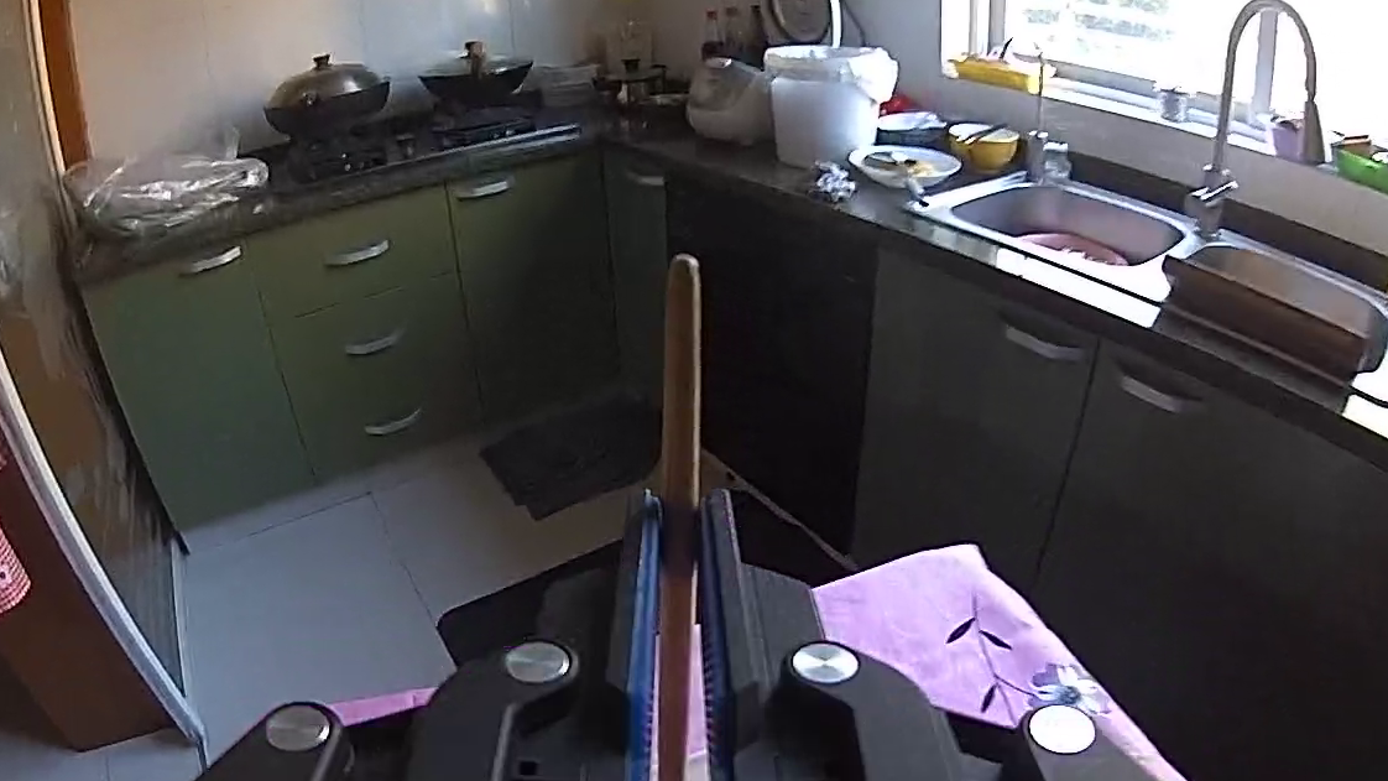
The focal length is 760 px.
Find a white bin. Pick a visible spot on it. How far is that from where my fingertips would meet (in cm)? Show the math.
Where the fingertips would meet: at (671, 528), depth ≈ 13.1 cm
White bin: at (829, 95), depth ≈ 133.2 cm
Forward = object depth - fingertip depth = 133.2 - 13.1 = 120.1 cm
Right of the fingertips ≈ 28.7 cm
Down from the fingertips ≈ -46.3 cm
Total distance = sqrt(forward^2 + right^2 + down^2) = sqrt(120.1^2 + 28.7^2 + (-46.3)^2) = 131.9 cm
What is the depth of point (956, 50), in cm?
155.7
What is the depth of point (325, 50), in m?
1.823
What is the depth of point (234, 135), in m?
1.660
